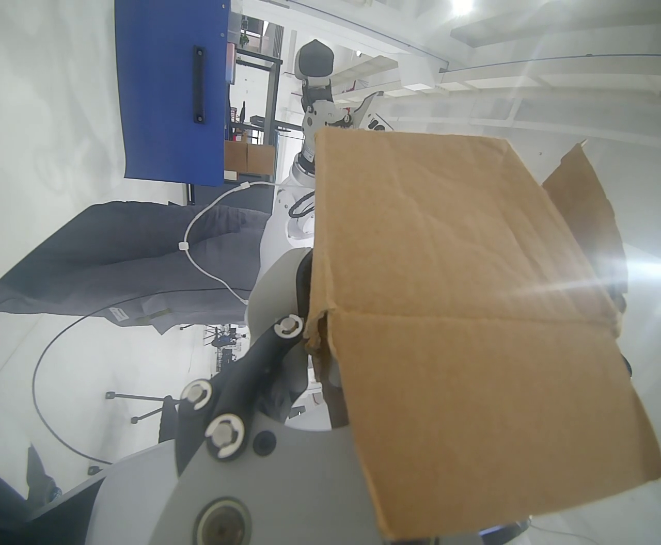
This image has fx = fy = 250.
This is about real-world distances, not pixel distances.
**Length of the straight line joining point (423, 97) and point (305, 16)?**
3.61 m

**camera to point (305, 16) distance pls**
5.22 m

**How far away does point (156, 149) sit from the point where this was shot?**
0.51 m

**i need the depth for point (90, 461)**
1.33 m

